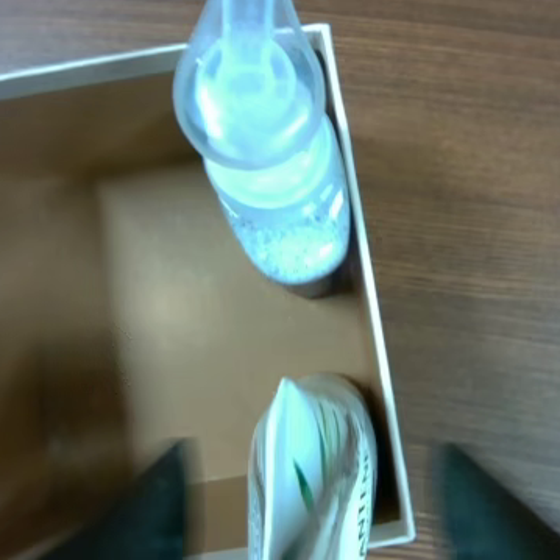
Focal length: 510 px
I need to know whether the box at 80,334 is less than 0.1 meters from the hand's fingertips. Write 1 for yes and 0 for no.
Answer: 0
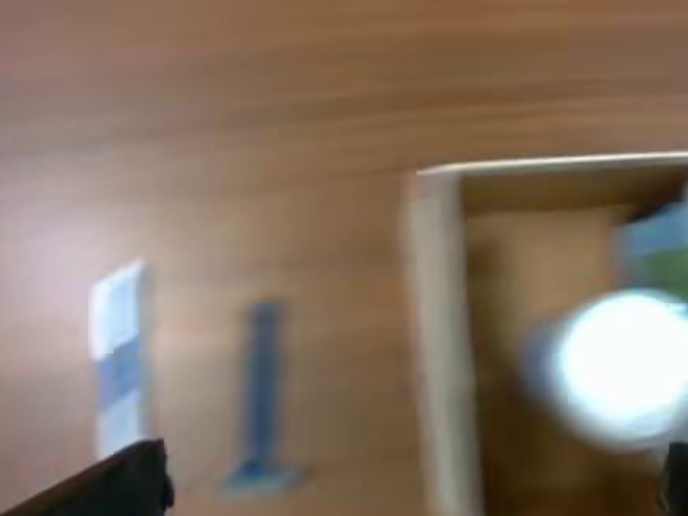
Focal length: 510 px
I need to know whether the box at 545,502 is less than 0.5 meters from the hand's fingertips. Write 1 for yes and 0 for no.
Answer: 1
